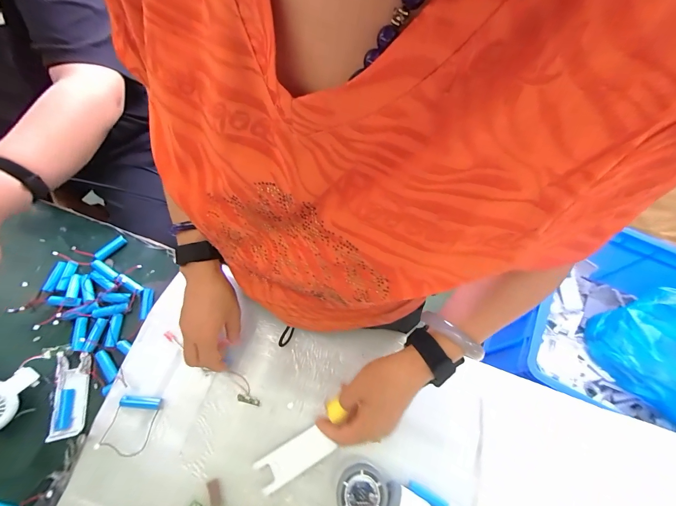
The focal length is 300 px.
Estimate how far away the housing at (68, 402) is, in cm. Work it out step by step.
Edges: (62, 351), (50, 443)
Actual span: about 12.8 cm
Apparent span = sqrt((62 - 50)^2 + (443 - 351)^2) = 93 px
Distance from the camera = focal length * actual span / apparent span = 300 * 12.8 / 93 = 41.3 cm
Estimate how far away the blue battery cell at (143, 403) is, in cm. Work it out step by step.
Edges: (119, 400), (161, 404)
Actual span: about 5.6 cm
Apparent span = sqrt((161 - 119)^2 + (404 - 400)^2) = 42 px
Distance from the camera = focal length * actual span / apparent span = 300 * 5.6 / 42 = 40.0 cm
